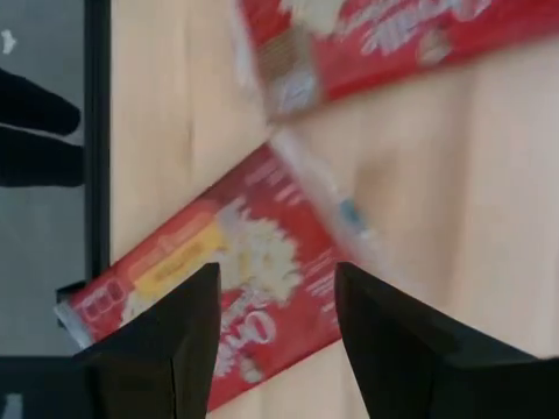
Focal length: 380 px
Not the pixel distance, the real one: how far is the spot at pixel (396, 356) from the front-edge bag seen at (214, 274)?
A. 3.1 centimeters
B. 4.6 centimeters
B
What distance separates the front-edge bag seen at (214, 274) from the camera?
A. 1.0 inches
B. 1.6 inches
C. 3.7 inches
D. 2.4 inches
C
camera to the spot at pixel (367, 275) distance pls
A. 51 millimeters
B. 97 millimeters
B
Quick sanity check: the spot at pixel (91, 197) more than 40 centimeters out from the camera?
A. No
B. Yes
A
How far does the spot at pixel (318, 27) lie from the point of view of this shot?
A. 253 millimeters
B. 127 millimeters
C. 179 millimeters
C
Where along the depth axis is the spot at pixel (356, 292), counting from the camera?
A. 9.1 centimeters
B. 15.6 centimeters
A
